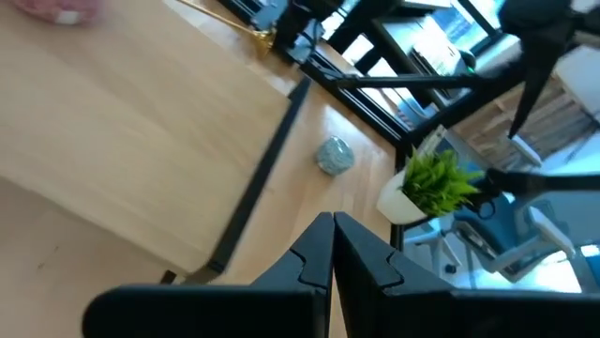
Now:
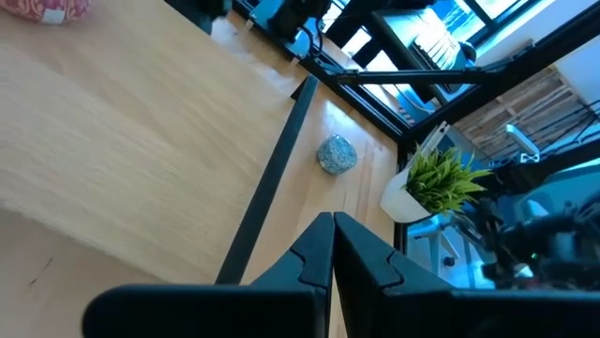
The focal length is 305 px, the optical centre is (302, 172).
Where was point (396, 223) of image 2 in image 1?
[392, 225]
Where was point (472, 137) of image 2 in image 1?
[476, 145]
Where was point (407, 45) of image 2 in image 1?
[406, 52]
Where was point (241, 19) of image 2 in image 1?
[243, 24]
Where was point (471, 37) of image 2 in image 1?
[473, 46]
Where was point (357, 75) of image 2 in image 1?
[356, 80]
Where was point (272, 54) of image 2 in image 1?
[272, 59]
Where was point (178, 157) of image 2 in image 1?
[178, 147]
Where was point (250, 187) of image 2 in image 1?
[245, 178]
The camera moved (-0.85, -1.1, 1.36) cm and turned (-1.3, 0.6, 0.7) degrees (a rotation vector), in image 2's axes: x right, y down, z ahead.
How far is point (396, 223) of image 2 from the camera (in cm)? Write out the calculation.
Same point in image 1: (392, 225)
Lens distortion: small
Corrected for the turn = (392, 225) rotated by (1.3, -0.6, -0.7) degrees = (389, 217)
Shift in x = 389 - 396 = -7 px, too small to triangulate
Estimated depth ≈ 55.5 cm
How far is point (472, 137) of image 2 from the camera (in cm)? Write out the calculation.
Same point in image 1: (476, 145)
Lens distortion: small
Corrected for the turn = (476, 145) rotated by (1.3, -0.6, -0.7) degrees = (472, 136)
Shift in y = 136 - 137 = -1 px, too small to triangulate
Estimated depth ≈ 347.8 cm
